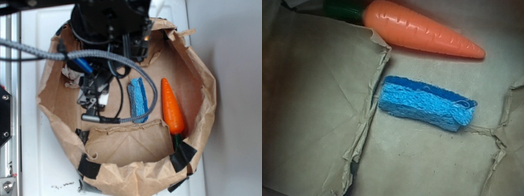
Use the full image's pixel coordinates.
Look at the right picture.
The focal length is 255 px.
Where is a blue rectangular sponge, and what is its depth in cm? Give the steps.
Pixel: (427, 102)
Edge pixels: (381, 91), (472, 116)
Size in the image = sqrt((472 - 381)**2 + (116 - 91)**2) = 94 px
Actual size ~ 6.6 cm
Depth = focal length * actual size / size in the image = 255 * 6.6 / 94 = 17.9 cm
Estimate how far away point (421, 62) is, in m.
0.205
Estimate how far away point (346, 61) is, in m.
0.203
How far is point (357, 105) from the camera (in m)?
0.204
